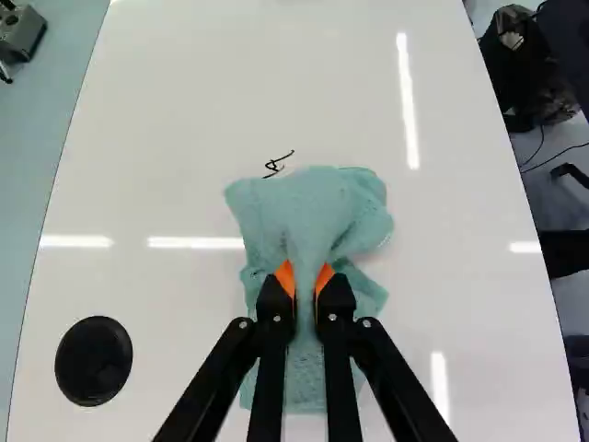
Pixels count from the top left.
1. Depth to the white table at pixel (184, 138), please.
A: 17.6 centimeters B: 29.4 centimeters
B: 29.4 centimeters
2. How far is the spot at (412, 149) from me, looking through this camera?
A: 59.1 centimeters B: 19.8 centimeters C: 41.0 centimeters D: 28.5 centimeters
D: 28.5 centimeters
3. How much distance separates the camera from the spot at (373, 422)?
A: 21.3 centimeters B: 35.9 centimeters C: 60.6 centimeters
A: 21.3 centimeters
